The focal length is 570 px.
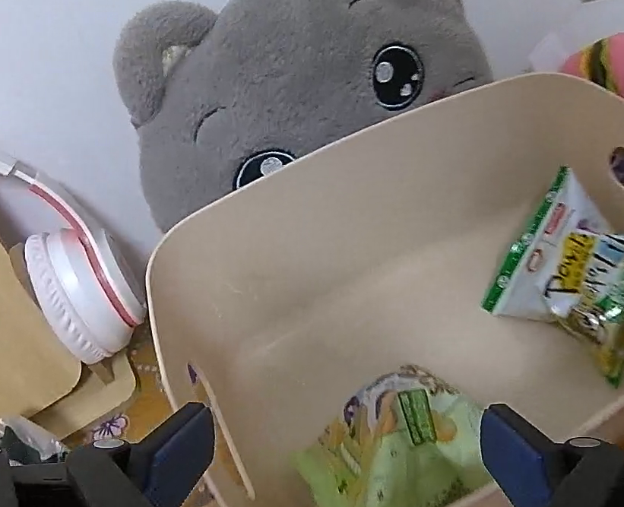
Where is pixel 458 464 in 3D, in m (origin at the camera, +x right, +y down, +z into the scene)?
(0.057, 0.082, 0.209)

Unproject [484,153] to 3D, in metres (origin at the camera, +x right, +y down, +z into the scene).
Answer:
(0.101, -0.060, 0.325)

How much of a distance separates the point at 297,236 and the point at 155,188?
0.275ft

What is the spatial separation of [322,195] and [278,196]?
25 mm

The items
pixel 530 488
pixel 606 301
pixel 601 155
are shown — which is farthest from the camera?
pixel 601 155

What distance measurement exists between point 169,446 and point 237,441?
0.602 feet

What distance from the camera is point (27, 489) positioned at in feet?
0.27

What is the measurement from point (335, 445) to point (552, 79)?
24.0 cm

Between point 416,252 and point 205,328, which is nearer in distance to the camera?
point 205,328

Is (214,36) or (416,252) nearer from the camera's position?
(214,36)

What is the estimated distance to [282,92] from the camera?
0.951 feet

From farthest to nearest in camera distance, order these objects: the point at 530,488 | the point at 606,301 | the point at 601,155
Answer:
the point at 601,155 > the point at 606,301 > the point at 530,488

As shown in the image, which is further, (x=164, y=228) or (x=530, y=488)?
(x=164, y=228)

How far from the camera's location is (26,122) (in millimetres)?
297

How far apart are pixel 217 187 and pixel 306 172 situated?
0.158 ft

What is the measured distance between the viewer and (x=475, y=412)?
8.74 inches

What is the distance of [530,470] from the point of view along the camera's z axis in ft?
0.33

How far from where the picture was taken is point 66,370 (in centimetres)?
34.0

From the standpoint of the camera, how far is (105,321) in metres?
0.30

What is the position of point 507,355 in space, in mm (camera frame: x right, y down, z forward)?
(117, 61, 327)

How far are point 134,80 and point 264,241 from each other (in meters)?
0.11

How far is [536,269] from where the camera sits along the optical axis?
1.007 ft

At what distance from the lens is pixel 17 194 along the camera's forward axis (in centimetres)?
30.2
